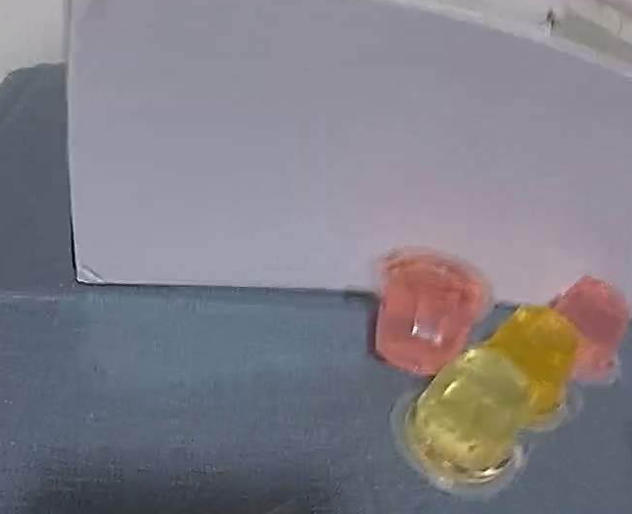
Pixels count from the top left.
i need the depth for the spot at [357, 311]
About 23.9 centimeters.
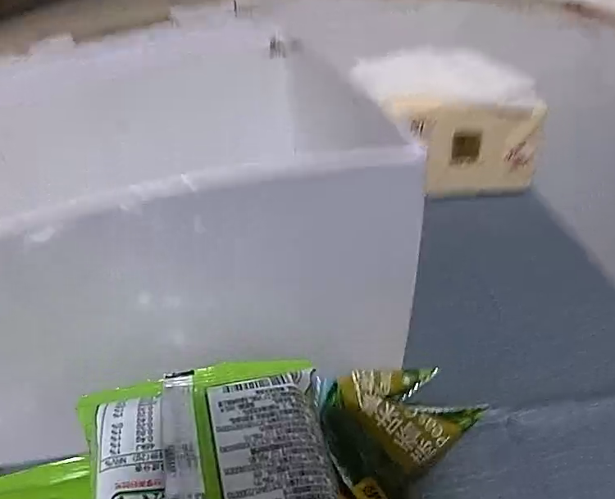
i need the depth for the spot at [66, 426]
About 17.7 centimeters.
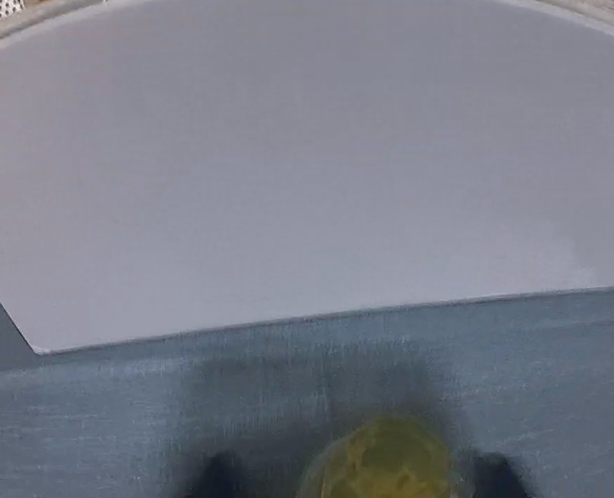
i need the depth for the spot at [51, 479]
About 11.5 centimeters.
